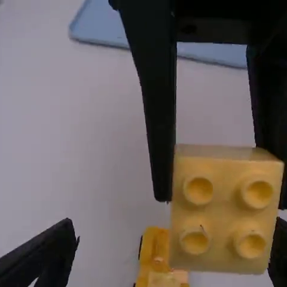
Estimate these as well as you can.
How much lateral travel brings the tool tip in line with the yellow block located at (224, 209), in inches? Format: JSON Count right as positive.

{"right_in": 0.6}

